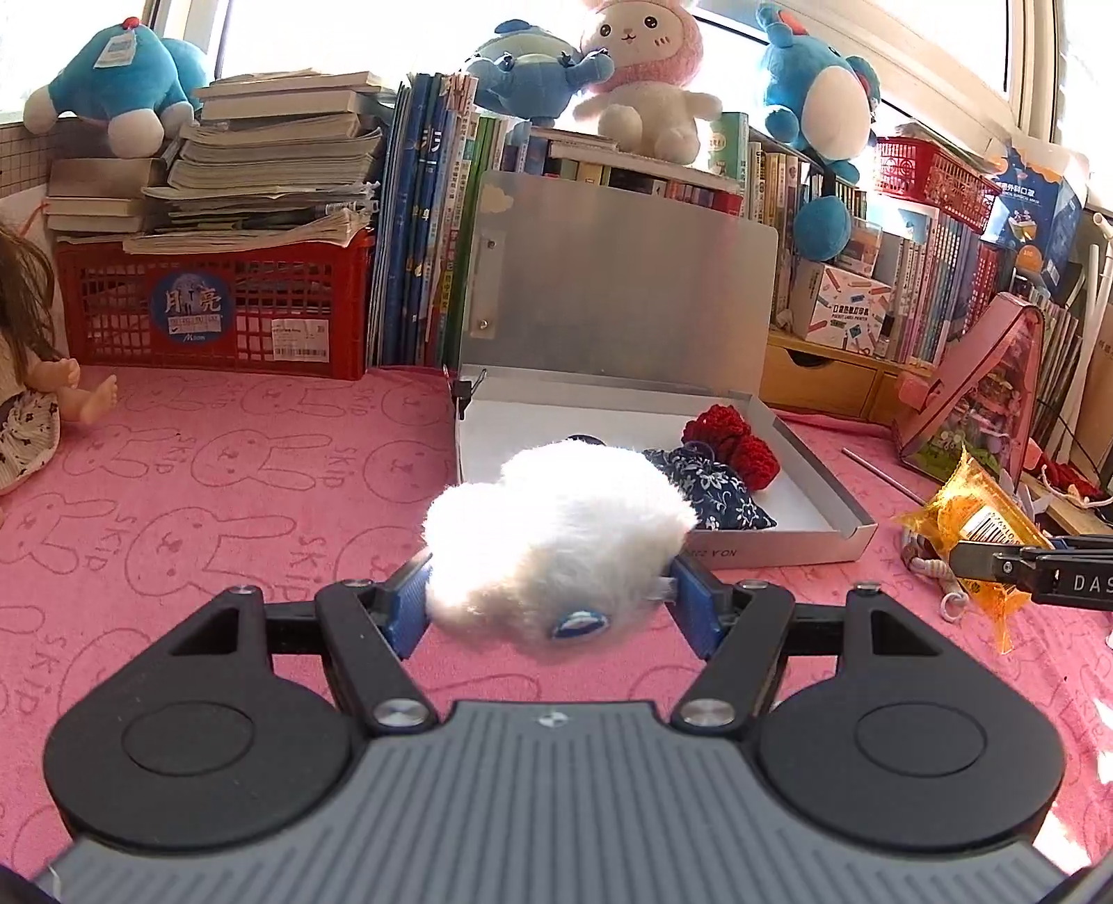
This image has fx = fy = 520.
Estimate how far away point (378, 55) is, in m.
0.527
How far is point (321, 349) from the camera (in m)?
0.458
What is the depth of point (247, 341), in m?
0.440
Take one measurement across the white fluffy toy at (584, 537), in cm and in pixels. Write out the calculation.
Real size ≈ 7.5 cm
Edge pixels: (430, 560), (695, 522)
Apparent size = √((695 - 430)² + (560 - 522)²) = 268 px
